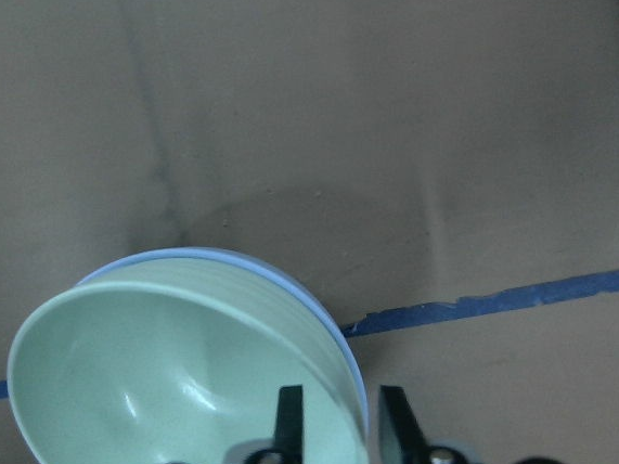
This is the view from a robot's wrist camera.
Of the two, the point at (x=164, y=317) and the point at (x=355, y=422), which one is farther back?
point at (x=164, y=317)

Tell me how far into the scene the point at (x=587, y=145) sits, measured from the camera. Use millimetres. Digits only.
210

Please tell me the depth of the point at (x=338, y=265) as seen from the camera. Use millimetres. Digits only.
231

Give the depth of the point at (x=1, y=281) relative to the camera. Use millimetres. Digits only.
251

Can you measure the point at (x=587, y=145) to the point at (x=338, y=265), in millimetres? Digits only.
117

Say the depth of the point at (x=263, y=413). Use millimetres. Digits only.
230

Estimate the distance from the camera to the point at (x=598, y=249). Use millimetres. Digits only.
217

